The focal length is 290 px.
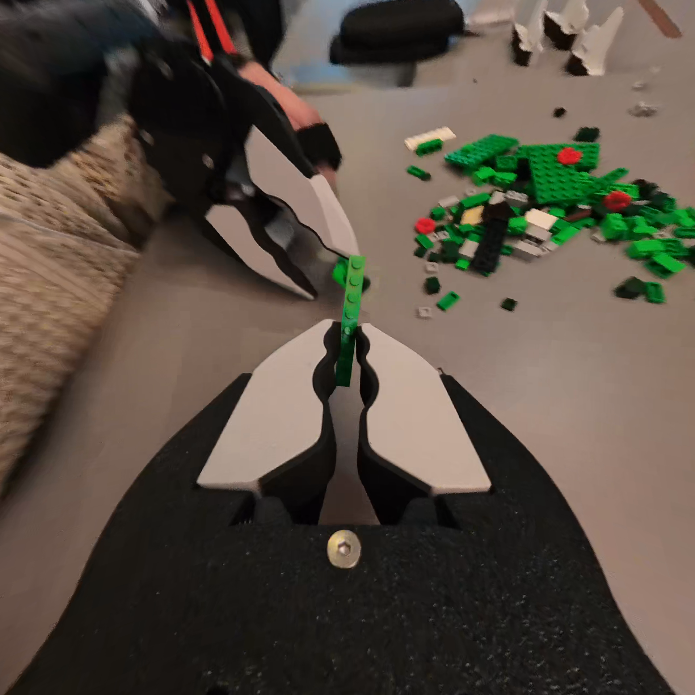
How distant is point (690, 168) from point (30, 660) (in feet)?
1.825

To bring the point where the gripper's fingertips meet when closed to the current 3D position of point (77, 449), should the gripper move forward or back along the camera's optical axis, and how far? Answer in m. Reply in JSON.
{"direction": "forward", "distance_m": 0.054}

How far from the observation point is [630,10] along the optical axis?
1.456 ft

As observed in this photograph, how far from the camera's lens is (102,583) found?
1.90 inches

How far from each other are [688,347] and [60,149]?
34.6 centimetres

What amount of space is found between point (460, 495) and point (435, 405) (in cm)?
2.6

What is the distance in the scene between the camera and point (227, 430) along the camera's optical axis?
7.5 cm

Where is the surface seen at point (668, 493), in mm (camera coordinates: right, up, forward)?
(163, -74, 148)

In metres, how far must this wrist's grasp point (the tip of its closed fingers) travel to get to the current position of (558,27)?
0.606

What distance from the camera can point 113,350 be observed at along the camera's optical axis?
231 mm

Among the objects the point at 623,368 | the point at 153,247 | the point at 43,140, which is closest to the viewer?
the point at 43,140

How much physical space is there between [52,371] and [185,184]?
161 mm

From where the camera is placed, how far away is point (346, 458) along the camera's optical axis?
0.574 feet

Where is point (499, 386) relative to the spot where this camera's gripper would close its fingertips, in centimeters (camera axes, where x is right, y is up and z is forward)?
(9.5, -3.4, 4.0)

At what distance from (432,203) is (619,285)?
0.155 m

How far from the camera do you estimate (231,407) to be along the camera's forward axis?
82 mm

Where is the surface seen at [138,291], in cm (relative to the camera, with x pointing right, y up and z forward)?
(-18.4, 4.9, 25.7)

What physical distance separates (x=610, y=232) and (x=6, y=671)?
44.9 cm

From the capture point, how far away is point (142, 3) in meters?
2.220

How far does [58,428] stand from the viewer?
0.206m

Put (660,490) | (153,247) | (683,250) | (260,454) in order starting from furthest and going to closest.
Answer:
(153,247) > (683,250) > (660,490) > (260,454)

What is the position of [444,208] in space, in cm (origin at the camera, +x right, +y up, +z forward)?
(8.4, 12.0, 25.2)

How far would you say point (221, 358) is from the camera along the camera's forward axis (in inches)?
8.54

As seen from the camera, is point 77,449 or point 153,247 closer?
point 77,449

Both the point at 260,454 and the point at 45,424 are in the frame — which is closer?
the point at 260,454

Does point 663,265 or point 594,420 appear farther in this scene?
point 663,265

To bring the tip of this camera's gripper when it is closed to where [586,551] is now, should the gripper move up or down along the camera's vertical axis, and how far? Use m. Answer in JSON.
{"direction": "down", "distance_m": 0.047}
